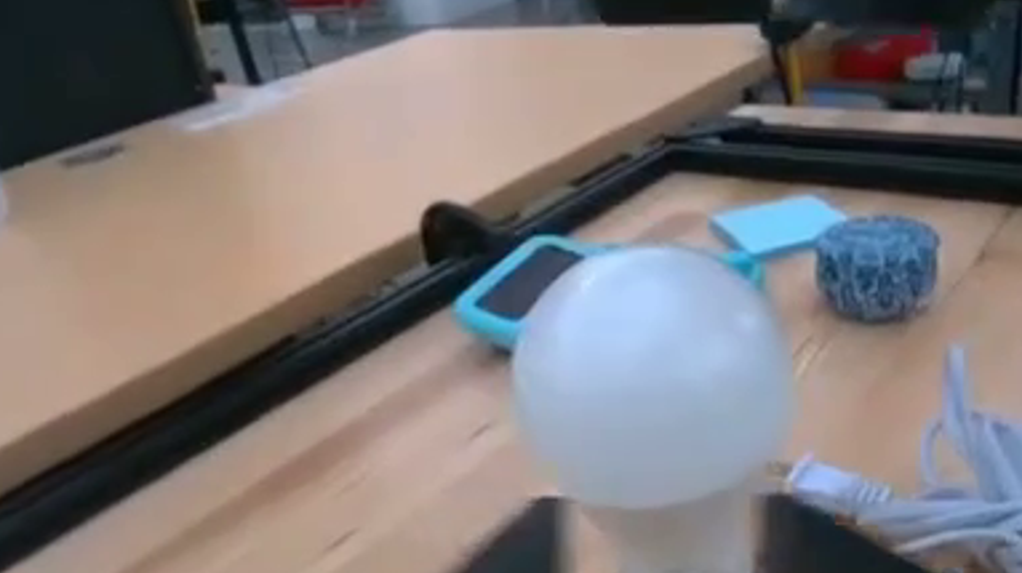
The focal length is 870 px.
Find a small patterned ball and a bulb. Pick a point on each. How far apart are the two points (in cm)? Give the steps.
Small patterned ball: at (879, 251), depth ≈ 44.0 cm
Bulb: at (652, 371), depth ≈ 14.5 cm
Offset across the image ≈ 15.5 cm
Depth offset = 44.0 − 14.5 = 29.5 cm
Distance = √(offset across the image² + depth offset²) = √(15.5² + 29.5²) = 33.3 cm
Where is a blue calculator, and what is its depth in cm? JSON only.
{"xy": [500, 297], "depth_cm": 49.4}
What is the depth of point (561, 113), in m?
0.873
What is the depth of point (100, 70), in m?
1.124
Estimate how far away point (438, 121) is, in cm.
93.4
